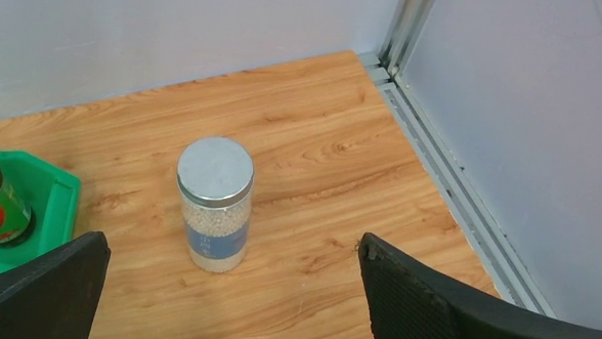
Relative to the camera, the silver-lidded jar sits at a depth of 0.329 metres.
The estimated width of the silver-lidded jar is 0.051 metres.
